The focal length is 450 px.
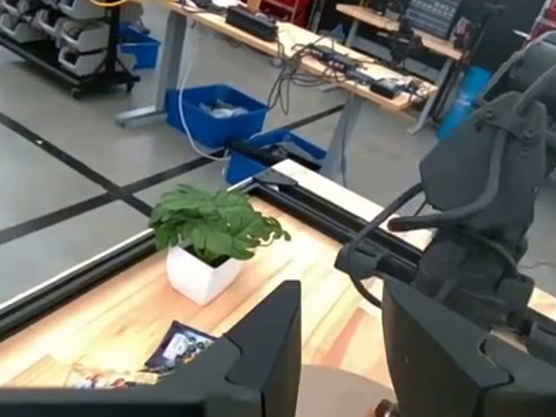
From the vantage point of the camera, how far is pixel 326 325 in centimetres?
54.5

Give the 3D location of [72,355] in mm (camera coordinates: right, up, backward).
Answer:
(-193, -139, -424)

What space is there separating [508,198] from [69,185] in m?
2.150

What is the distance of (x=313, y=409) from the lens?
0.438 metres

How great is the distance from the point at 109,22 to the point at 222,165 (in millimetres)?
1140

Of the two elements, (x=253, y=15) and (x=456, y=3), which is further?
(x=456, y=3)

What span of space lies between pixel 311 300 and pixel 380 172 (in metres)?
2.781

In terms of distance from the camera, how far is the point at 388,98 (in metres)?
1.891

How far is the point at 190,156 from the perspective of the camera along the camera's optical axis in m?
2.668

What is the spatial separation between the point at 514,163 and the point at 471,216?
38 mm

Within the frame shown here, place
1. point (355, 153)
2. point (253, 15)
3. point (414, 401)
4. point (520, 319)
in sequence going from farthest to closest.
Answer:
point (355, 153) → point (253, 15) → point (520, 319) → point (414, 401)

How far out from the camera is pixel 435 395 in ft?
0.239

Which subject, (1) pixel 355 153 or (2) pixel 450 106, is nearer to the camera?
(1) pixel 355 153

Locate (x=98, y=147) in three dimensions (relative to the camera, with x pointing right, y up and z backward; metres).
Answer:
(-0.958, 0.322, -2.451)

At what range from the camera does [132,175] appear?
91.33 inches

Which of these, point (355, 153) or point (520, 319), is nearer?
point (520, 319)

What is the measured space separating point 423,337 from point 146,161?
8.300 feet

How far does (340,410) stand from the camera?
44.4cm

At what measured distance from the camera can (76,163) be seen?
7.474 feet

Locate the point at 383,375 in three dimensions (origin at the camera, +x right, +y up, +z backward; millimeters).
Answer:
(122, -192, -500)

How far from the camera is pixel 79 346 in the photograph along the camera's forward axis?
435 mm

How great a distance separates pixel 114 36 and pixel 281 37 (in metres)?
1.292

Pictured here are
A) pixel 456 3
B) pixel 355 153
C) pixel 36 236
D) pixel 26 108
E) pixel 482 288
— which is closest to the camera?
pixel 482 288
